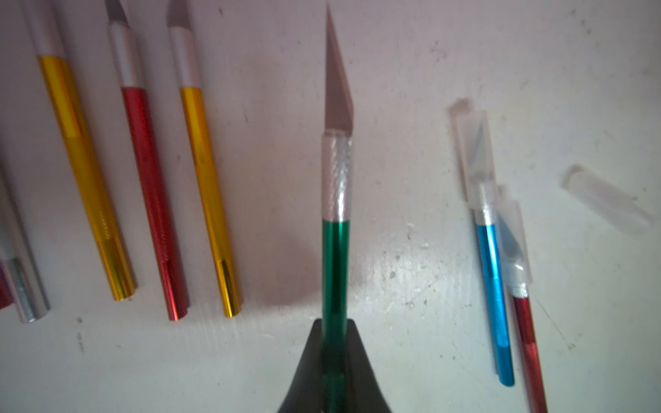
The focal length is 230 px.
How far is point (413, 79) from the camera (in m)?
0.10
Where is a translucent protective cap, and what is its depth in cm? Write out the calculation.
Pixel: (471, 122)
Endpoints: (470, 112), (484, 208)
Size in the image = √((484 − 470)² + (208 − 112)²) = 97 px
True size ≈ 4.1 cm
Depth = focal length × true size / size in the image = 230 × 4.1 / 97 = 9.7 cm
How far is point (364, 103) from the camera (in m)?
0.10
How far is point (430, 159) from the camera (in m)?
0.11
